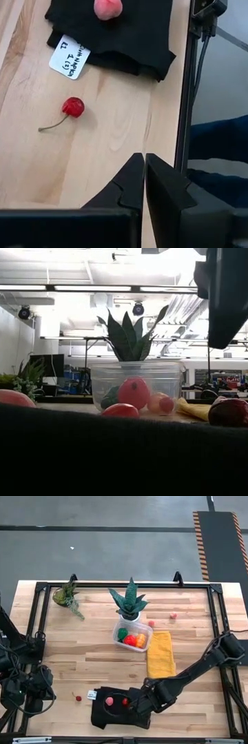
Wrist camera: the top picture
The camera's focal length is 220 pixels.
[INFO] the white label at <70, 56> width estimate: 37 millimeters
